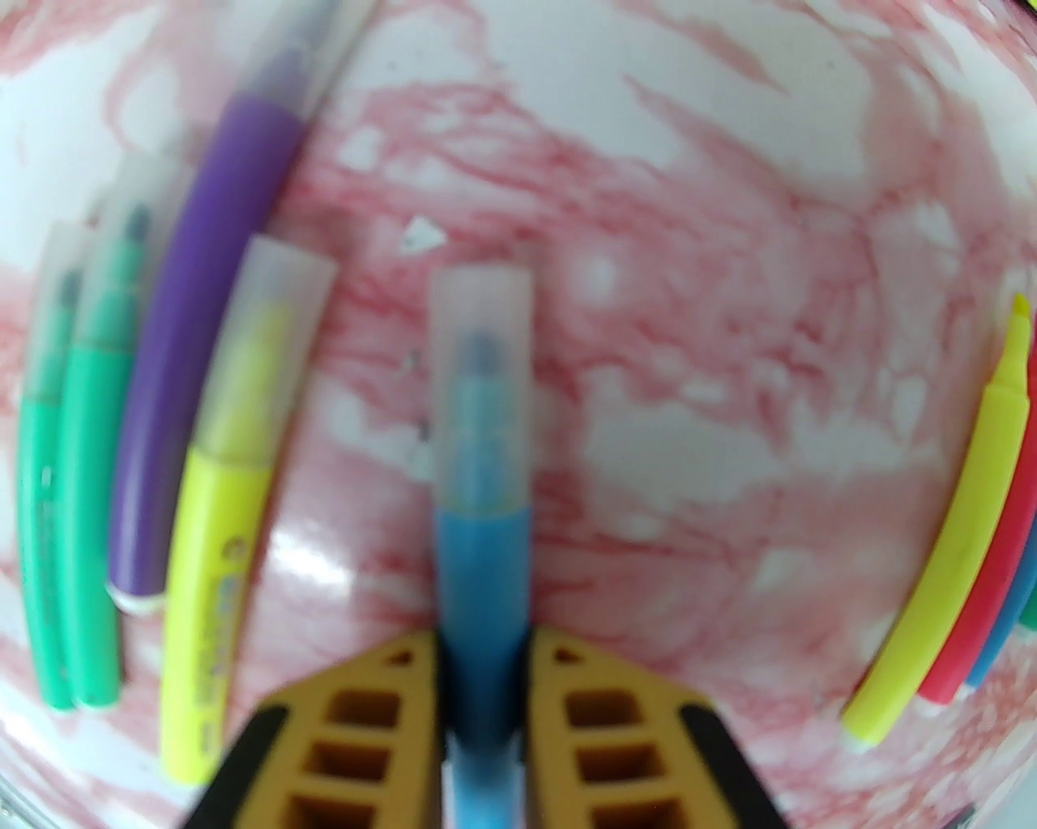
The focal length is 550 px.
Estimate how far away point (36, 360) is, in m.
0.08
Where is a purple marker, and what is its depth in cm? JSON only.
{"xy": [300, 53], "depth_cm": 7.6}
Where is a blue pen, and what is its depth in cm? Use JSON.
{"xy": [480, 303], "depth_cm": 7.6}
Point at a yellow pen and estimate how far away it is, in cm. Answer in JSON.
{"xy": [253, 381], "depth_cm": 7.8}
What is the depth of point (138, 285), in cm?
7.8
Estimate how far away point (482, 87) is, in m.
0.08
